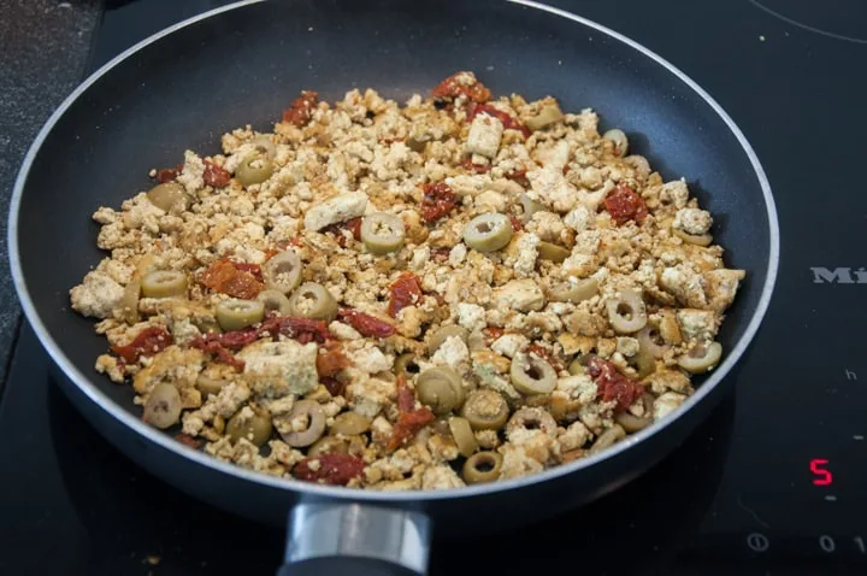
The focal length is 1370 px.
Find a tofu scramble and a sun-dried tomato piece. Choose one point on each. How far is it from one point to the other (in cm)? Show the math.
Tofu scramble: pixel (407, 293), depth ≈ 52.6 cm
Sun-dried tomato piece: pixel (407, 416), depth ≈ 48.1 cm
Difference in the image plane ≈ 4.3 cm
Depth difference = 52.6 − 48.1 = 4.5 cm
Distance = √(difference in the image plane² + depth difference²) = √(4.3² + 4.5²) = 6.2 cm
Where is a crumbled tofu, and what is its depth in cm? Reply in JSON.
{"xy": [281, 368], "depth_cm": 48.2}
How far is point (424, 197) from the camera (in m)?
0.571
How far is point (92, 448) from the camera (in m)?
0.480
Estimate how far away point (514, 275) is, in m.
0.540
